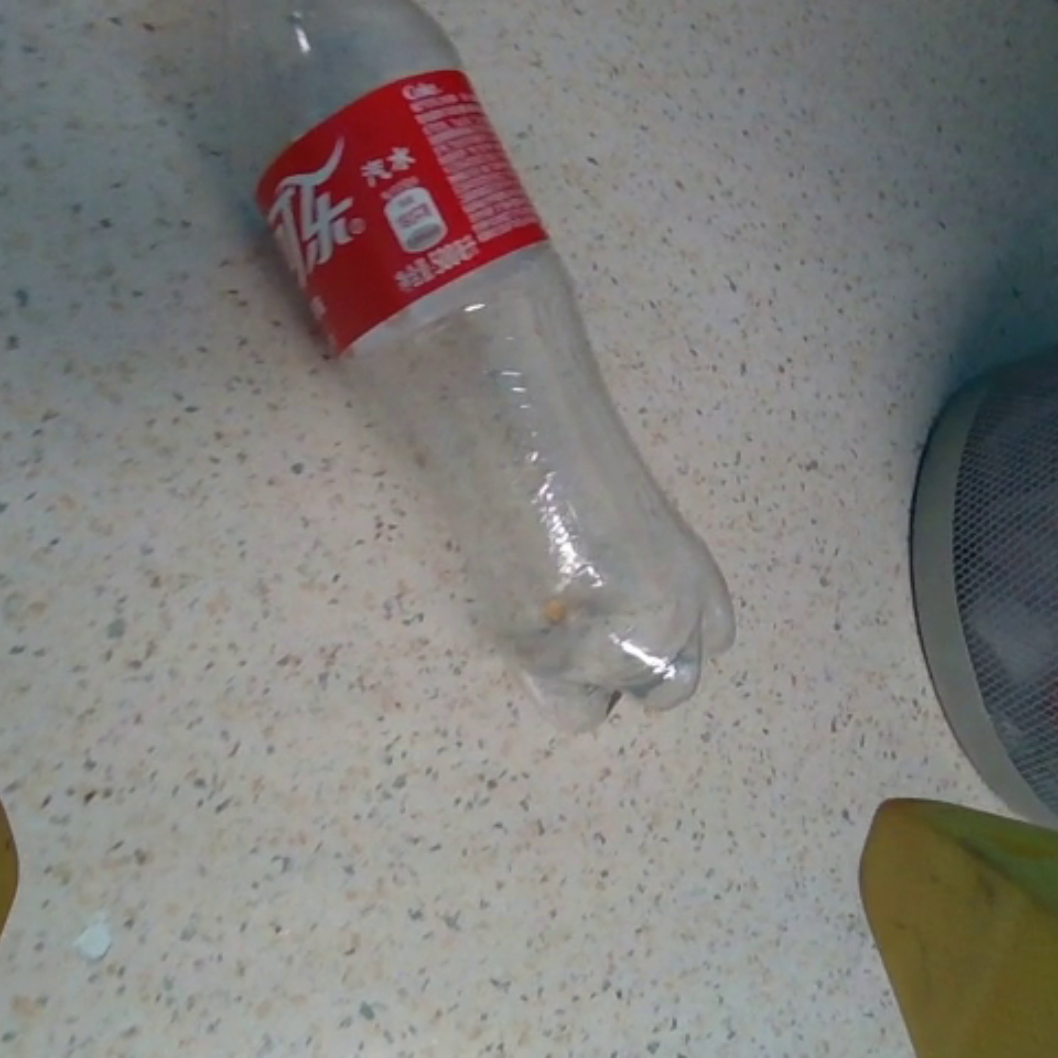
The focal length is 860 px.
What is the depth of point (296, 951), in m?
0.21
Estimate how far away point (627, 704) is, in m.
0.27
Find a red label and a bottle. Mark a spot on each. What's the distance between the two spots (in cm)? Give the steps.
Red label: at (402, 197), depth ≈ 19.2 cm
Bottle: at (426, 265), depth ≈ 19.5 cm
Difference across the image ≈ 1.6 cm
Depth difference = 19.5 - 19.2 = 0.3 cm
Straight-line distance = sqrt(difference across the image^2 + depth difference^2) = sqrt(1.6^2 + 0.3^2) = 1.6 cm
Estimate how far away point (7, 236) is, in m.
0.21
